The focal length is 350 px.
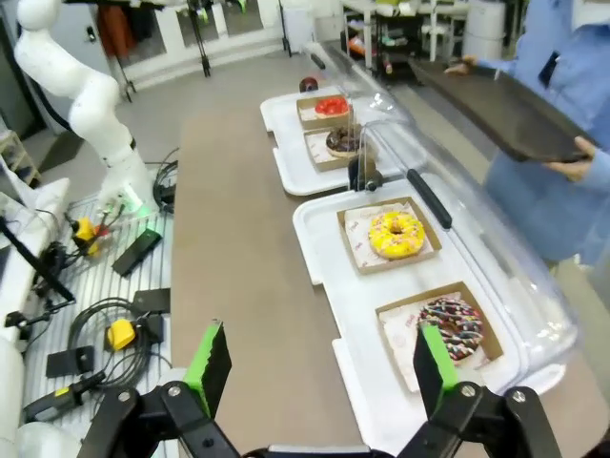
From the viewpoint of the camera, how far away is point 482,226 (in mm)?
330

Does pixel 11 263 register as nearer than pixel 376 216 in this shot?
No

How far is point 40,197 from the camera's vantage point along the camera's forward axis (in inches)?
38.88

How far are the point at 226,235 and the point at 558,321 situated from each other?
0.554 metres

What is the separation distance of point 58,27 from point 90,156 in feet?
5.978

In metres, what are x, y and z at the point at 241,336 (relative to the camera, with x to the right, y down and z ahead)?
(-0.096, 0.148, 0.497)

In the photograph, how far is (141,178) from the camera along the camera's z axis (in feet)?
3.036

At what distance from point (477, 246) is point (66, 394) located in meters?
0.767

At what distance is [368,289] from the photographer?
1.704 feet

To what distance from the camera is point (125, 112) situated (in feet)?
11.232

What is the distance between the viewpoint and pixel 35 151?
10.793 feet

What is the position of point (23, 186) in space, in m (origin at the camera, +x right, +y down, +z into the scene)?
(-0.869, -0.155, 0.801)

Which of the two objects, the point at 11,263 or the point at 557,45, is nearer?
the point at 557,45

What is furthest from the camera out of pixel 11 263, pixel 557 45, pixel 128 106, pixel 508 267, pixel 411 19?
pixel 128 106

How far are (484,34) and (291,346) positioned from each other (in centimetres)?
333.5

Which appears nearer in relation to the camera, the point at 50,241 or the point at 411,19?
the point at 50,241

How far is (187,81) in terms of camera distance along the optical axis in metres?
3.698

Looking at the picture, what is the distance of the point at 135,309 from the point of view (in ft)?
2.276

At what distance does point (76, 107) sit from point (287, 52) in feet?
12.408

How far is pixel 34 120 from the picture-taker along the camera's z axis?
360.3 cm

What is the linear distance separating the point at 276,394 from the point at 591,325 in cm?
158.3

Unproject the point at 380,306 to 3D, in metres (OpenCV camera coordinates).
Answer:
(0.107, 0.100, 0.481)

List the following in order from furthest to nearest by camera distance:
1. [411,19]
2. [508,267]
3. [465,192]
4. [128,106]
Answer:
[128,106] → [411,19] → [465,192] → [508,267]
